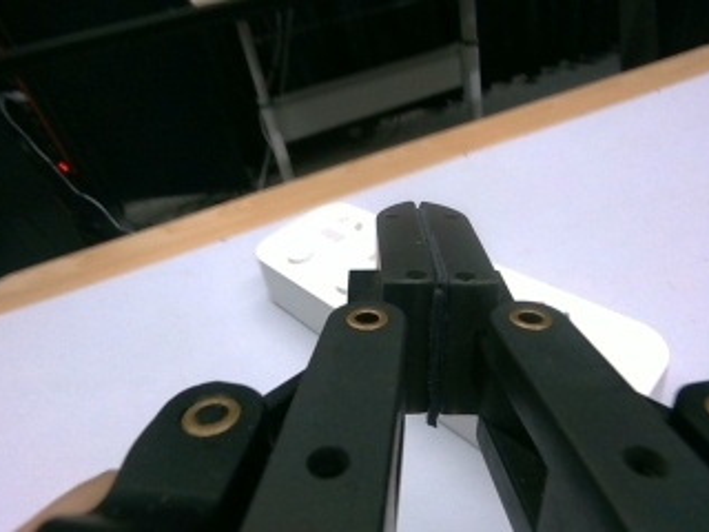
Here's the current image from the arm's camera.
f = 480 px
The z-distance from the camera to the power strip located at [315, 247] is 27.1 centimeters.
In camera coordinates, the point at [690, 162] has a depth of 31.8 centimeters.
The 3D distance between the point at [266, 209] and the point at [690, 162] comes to 32.5 centimeters.
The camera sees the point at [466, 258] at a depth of 9.0 centimeters.
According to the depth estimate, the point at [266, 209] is 42.1 centimeters from the camera.
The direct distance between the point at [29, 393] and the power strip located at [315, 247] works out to 17.4 centimeters.
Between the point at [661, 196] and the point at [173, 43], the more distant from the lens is the point at [173, 43].
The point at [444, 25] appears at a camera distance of 208.9 centimeters.
